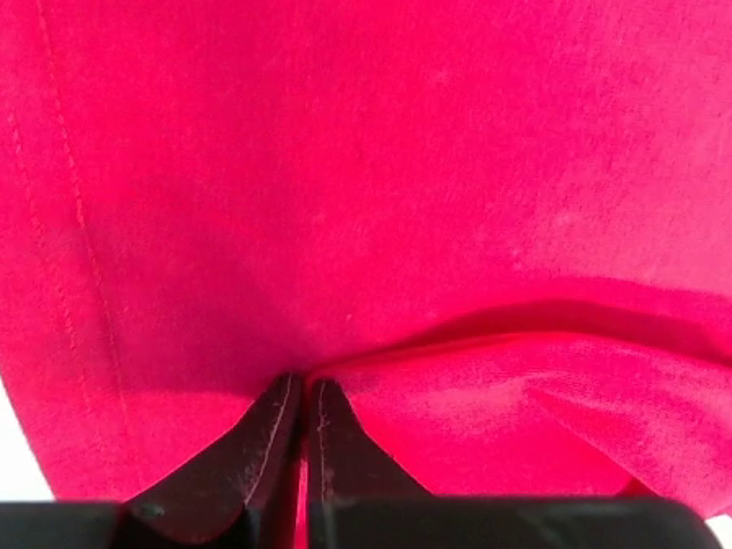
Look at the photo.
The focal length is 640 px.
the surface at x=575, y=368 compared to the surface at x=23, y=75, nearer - the surface at x=23, y=75
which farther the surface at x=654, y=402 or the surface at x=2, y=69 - the surface at x=654, y=402
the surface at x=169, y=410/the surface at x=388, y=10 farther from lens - the surface at x=169, y=410
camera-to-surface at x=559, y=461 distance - 18.5cm
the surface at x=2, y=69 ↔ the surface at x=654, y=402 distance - 16.3cm
